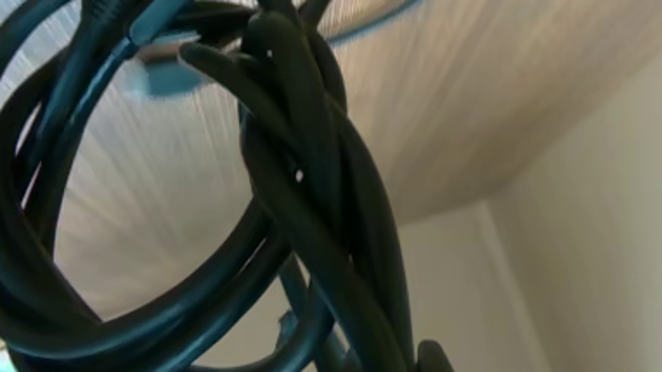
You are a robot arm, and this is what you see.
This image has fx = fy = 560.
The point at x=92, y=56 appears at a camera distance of 15.0 cm.
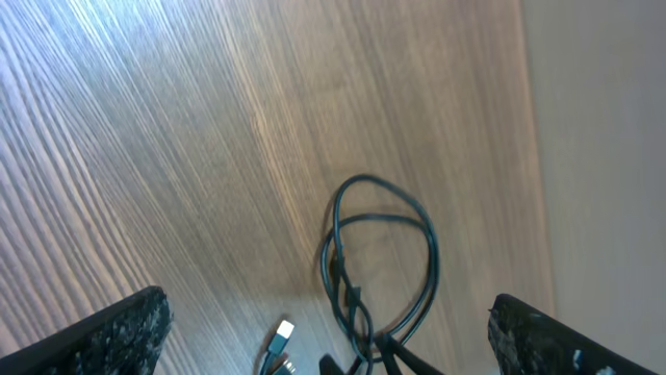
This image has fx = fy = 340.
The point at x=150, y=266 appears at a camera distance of 26.3 cm.
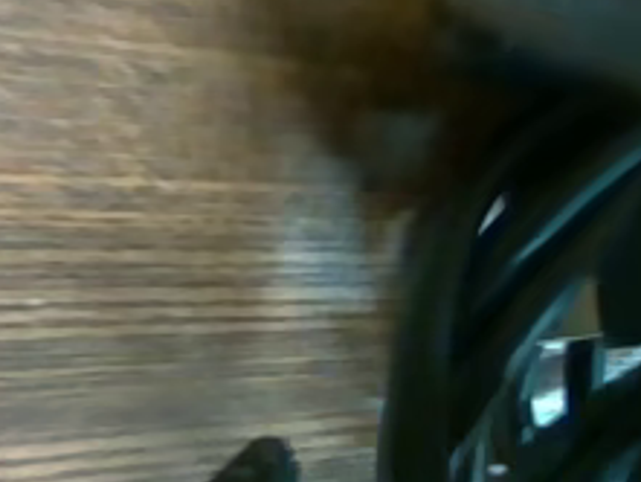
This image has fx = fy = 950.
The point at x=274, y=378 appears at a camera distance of 12.5 cm.
